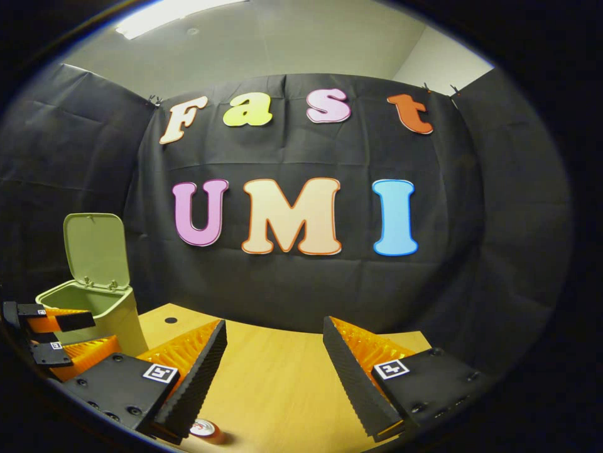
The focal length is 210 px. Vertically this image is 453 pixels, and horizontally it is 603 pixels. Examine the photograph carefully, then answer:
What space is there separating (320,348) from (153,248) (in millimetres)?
883

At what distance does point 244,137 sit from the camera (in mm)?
787

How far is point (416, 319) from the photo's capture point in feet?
2.181

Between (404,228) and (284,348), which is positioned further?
(404,228)

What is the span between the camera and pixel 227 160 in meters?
0.779

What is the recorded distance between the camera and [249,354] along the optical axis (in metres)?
0.514

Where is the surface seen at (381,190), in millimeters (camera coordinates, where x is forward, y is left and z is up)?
(703, -292, 149)

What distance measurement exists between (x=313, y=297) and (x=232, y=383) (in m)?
0.439

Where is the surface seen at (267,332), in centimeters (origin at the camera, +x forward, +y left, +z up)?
(67.7, 11.5, -45.0)

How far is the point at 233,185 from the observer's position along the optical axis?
2.513 feet

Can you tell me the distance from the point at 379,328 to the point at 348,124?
91.9cm

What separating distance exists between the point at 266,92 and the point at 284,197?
64.0 cm

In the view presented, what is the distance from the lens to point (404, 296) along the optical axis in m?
0.671

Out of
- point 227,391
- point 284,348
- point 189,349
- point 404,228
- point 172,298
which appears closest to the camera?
point 189,349

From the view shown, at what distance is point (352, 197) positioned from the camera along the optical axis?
2.337ft

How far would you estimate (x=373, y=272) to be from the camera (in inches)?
27.05

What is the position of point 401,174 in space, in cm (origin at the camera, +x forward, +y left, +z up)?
(70.1, -38.1, 22.7)

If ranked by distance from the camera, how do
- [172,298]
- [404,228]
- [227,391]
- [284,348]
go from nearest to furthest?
1. [227,391]
2. [284,348]
3. [404,228]
4. [172,298]

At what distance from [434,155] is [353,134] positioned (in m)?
0.362

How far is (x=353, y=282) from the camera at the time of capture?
0.693 metres

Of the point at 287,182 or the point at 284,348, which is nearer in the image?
the point at 284,348

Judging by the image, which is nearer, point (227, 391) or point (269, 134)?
point (227, 391)

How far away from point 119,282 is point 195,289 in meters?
0.495
